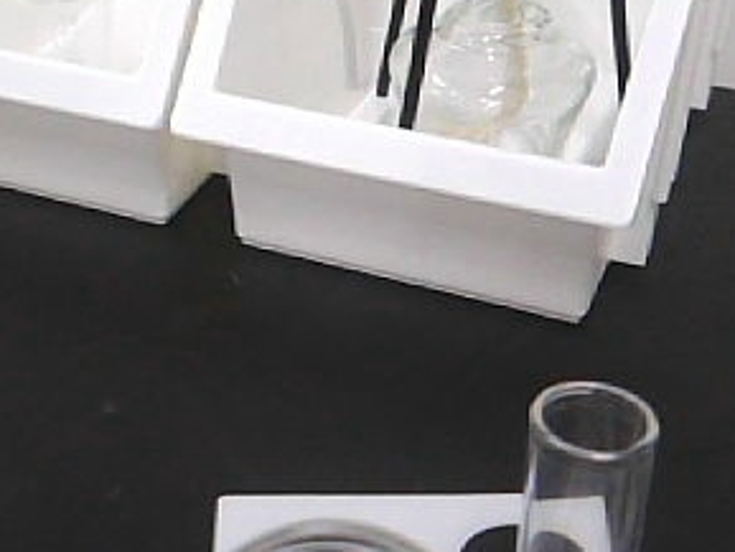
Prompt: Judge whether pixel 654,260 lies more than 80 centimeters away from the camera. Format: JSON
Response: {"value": false}

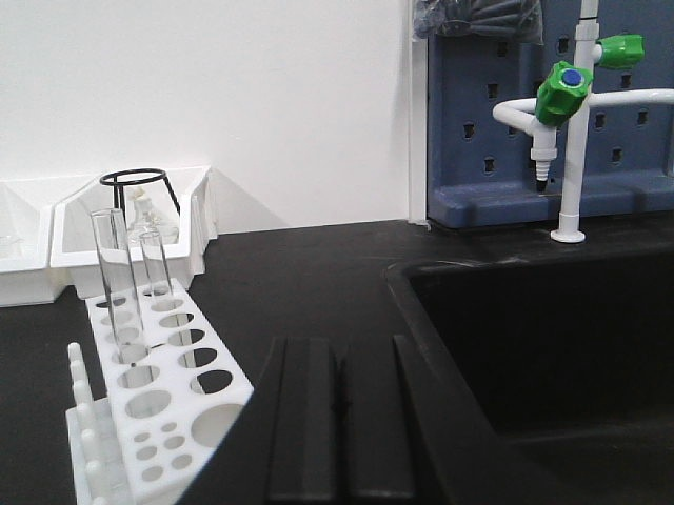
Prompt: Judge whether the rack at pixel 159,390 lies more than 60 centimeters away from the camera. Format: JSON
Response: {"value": false}

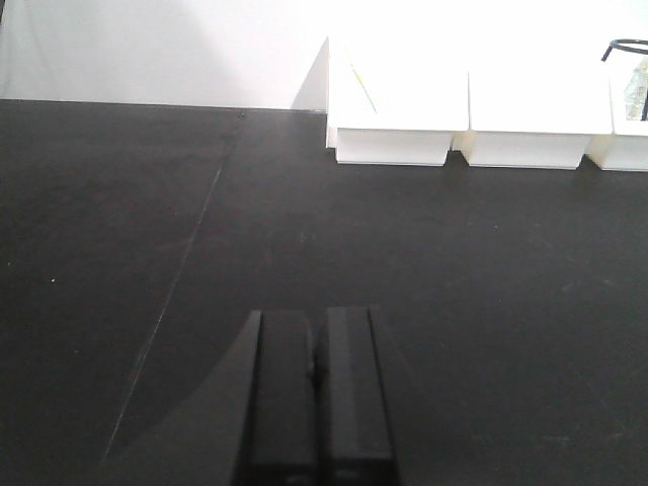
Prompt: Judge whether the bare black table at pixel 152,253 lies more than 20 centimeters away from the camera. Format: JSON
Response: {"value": true}

